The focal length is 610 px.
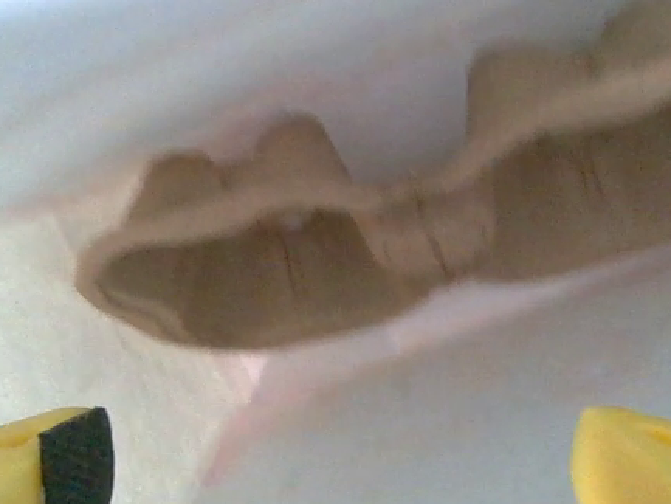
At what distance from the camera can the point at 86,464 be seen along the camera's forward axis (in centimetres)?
8.7

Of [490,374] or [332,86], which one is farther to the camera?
[490,374]

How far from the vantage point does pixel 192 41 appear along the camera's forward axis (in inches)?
9.38

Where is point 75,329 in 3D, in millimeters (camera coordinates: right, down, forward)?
(-127, 38, 296)

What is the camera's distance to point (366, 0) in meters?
0.223

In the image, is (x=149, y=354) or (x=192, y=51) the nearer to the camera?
(x=192, y=51)

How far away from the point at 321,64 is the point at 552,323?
0.467 ft

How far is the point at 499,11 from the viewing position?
218 millimetres

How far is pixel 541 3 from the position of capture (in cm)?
21.5

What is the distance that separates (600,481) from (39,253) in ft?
0.875

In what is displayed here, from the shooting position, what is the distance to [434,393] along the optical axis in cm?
27.5

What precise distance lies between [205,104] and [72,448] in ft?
0.612

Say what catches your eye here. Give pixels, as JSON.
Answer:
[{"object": "brown moulded cup carrier", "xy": [434, 228]}]

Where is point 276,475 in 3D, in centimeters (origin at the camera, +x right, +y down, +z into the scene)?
(-2.9, 10.9, 30.4)

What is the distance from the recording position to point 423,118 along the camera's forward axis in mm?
236

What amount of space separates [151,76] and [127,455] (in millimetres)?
194

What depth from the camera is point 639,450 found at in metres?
0.076

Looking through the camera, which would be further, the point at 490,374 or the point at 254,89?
the point at 490,374
